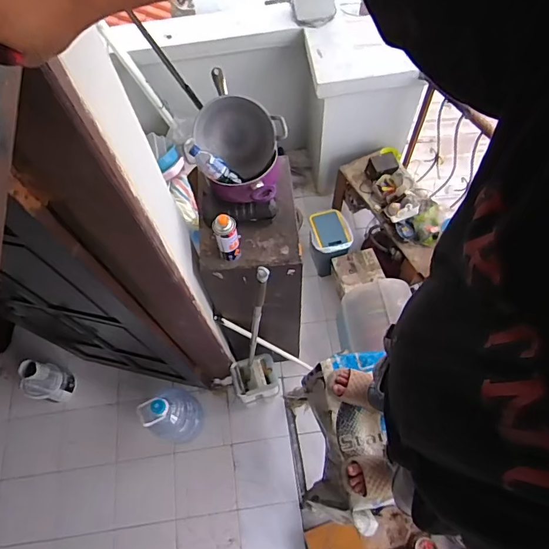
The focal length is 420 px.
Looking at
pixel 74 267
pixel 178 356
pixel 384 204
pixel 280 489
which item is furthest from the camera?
pixel 384 204

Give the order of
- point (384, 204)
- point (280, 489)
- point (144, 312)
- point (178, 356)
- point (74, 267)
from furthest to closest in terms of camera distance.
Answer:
point (384, 204) > point (280, 489) > point (178, 356) > point (144, 312) > point (74, 267)

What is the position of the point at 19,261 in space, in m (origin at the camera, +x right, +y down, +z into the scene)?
(-0.733, -0.036, 1.208)

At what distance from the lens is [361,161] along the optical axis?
7.989 feet

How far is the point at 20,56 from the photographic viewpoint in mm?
290

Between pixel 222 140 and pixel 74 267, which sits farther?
pixel 222 140

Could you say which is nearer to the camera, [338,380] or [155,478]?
[338,380]

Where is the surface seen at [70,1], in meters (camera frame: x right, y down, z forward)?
(-0.134, -0.180, 0.276)

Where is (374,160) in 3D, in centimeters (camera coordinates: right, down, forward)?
(55.5, -63.4, 234.0)

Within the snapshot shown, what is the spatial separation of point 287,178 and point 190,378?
112.1 centimetres

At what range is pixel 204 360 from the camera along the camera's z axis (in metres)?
1.779

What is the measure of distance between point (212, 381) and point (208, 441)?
0.297 meters

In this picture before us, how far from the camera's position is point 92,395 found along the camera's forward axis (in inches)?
85.25

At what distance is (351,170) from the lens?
243.7 cm

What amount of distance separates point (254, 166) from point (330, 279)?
124.1 centimetres

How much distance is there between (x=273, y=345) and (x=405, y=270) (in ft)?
2.962

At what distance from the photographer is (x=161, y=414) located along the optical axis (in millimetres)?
1751

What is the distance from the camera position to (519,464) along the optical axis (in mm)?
253

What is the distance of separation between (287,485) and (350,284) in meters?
1.054

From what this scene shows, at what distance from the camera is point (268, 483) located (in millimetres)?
2016

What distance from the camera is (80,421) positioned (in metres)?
2.147

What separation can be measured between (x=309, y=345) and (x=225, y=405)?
0.542 metres

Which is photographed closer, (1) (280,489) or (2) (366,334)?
(1) (280,489)
